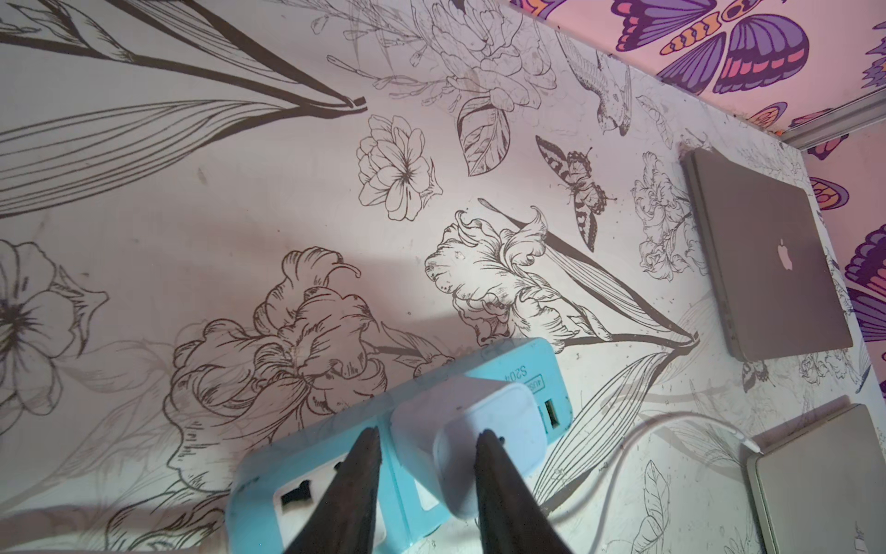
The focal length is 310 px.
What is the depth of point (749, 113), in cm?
50.1
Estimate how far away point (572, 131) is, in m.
0.28
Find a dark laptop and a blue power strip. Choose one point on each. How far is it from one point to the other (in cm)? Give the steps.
Dark laptop: at (782, 318), depth: about 34.3 cm
Blue power strip: at (518, 360), depth: about 16.2 cm
Difference across the image: about 34.6 cm
Depth difference = 34.3 - 16.2 = 18.1 cm
Straight-line distance = sqrt(difference across the image^2 + depth difference^2) = sqrt(34.6^2 + 18.1^2) = 39.0 cm
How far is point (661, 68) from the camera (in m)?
0.40
